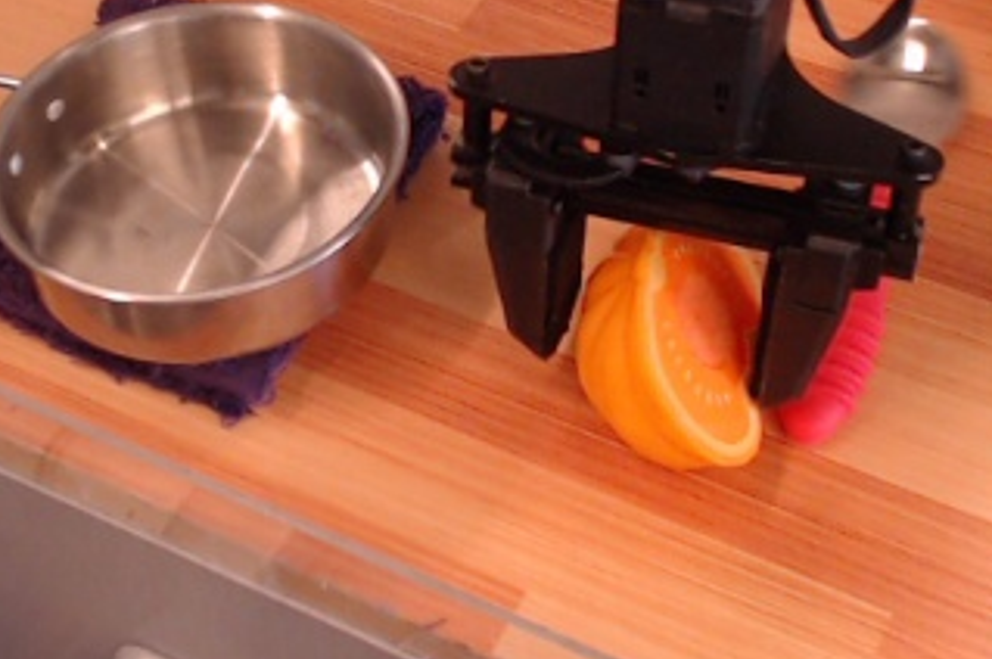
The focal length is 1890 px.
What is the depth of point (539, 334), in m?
0.42
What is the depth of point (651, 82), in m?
0.37
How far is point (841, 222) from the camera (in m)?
0.38
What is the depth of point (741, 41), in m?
0.36
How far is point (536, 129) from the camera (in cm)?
40.2
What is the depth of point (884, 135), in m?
0.38
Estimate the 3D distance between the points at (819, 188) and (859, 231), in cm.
1.9
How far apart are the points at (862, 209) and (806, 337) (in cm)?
3.2
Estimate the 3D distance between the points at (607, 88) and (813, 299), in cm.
6.1
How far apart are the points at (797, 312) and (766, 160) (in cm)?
3.7
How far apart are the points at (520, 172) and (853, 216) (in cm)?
6.9
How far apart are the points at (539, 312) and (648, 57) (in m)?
0.07
